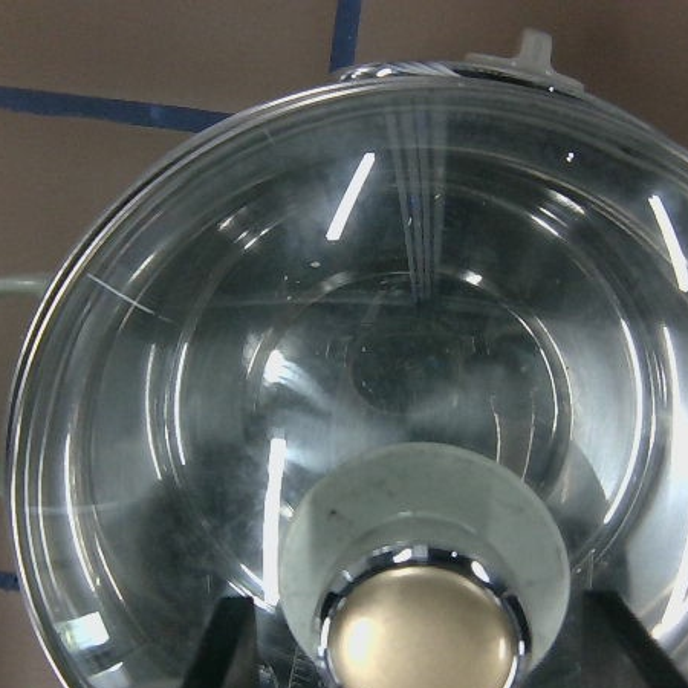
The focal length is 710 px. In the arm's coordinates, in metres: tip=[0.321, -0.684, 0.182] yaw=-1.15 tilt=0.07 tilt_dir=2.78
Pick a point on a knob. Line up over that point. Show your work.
Knob: at (422, 650)
Spot straight below the gripper: (416, 622)
Offset right in the image ≈ 0.002 m
Offset up in the image ≈ 0.004 m
Image right, in the arm's axes = (cos(yaw), sin(yaw)) = (cos(-1.15), sin(-1.15)) = (0.408, -0.913)
Image up, in the arm's axes = (-sin(yaw), cos(yaw)) = (0.913, 0.408)
Move = offset right * image right + offset up * image up = 0.002 * (0.408, -0.913) + 0.004 * (0.913, 0.408) = (0.004, 0.000) m
New position = tip + move = (0.321, -0.684) + (0.004, 0.000) = (0.325, -0.684) m
Distance to move = sqrt(0.004^2 + 0.000^2) = 0.004 m
Lined up before moving (within 0.02 m)? 0.004 < 0.02, so yes
